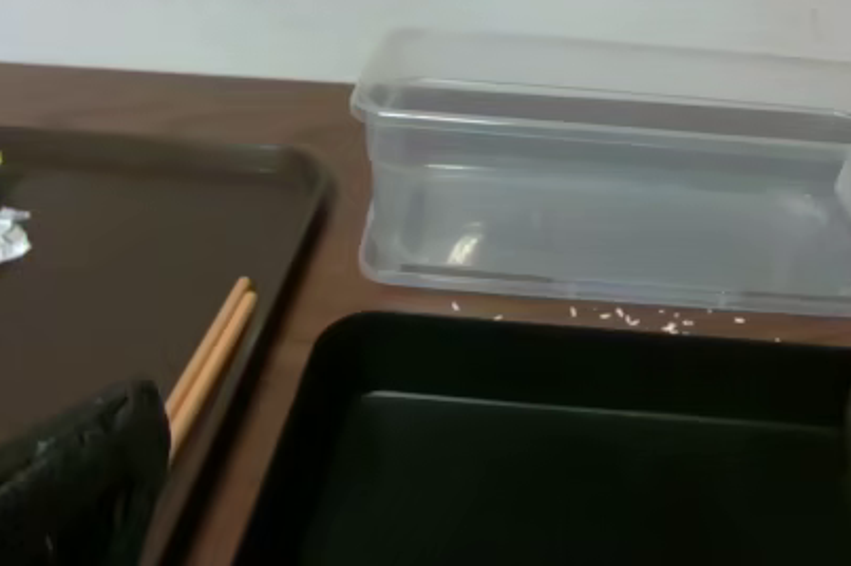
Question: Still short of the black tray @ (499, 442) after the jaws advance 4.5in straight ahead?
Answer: Yes.

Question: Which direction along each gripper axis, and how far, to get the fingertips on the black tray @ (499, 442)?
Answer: 0.1in right, 6.0in down, 5.9in forward.

